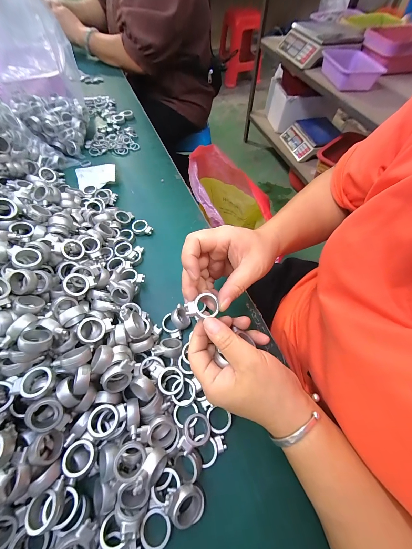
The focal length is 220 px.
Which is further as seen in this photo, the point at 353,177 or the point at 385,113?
the point at 385,113

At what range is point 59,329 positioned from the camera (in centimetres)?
21.5

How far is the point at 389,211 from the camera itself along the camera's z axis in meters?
0.183

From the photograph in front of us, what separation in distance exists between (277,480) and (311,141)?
4.872 feet

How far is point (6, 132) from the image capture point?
0.353 meters

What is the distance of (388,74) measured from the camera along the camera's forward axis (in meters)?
0.872

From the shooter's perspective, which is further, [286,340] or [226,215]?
[226,215]

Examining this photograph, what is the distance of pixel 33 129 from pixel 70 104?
8.8cm

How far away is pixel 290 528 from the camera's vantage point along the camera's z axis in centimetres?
19.0

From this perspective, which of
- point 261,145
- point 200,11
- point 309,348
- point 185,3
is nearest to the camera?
point 309,348

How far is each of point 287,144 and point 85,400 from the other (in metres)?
1.549

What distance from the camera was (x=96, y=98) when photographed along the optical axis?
57.3 cm

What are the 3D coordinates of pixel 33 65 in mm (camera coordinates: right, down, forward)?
(-394, -478, 500)

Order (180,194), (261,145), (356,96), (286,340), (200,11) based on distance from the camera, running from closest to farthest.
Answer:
(286,340) → (180,194) → (200,11) → (356,96) → (261,145)

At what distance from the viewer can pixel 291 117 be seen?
127.6 cm

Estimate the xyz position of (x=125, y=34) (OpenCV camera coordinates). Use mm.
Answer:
(-217, -646, 590)

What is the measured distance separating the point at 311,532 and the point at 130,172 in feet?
1.826

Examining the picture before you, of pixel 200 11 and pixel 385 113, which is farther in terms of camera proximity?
pixel 385 113

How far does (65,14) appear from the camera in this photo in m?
0.631

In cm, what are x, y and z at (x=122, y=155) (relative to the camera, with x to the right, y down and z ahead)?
(-17.7, -25.3, 46.5)

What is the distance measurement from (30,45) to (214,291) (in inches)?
25.62

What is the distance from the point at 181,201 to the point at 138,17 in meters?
0.575

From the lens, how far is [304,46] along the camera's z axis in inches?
37.94
